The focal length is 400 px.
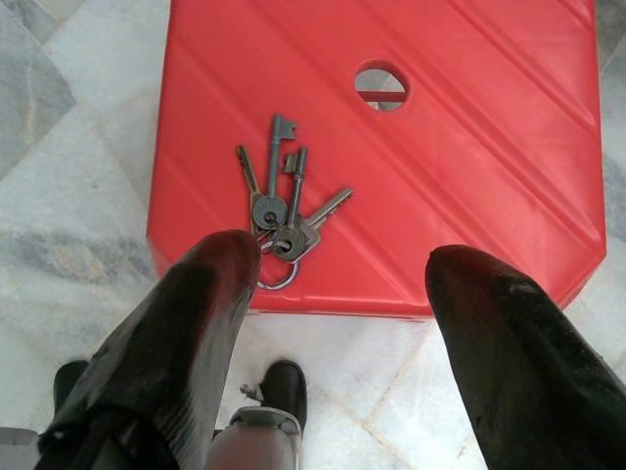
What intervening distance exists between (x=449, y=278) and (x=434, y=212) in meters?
0.136

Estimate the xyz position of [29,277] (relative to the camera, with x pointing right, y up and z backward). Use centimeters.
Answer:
(-45.8, -7.8, -62.7)

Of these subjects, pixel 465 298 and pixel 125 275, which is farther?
pixel 125 275

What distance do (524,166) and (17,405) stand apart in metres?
0.762

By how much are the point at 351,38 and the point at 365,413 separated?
54.7 centimetres

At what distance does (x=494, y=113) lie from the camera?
22.7cm

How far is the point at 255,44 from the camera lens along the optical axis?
22.9cm

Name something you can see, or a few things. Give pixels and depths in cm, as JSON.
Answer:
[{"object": "red stool", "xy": [469, 165], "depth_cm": 22.2}, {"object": "keys", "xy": [281, 210], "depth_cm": 21.2}]

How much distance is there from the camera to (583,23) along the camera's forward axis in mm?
235

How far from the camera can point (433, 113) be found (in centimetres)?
22.5

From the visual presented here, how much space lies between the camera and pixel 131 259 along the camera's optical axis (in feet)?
2.064

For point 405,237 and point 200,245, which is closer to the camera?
point 200,245

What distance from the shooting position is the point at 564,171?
0.224 meters

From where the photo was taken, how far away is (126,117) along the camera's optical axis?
2.157 feet

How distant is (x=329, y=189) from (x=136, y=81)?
591 millimetres

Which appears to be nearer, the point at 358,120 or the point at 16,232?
the point at 358,120

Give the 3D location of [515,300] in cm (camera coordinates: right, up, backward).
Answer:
(3.4, -1.2, -6.7)

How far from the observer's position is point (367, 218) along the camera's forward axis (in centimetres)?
21.7
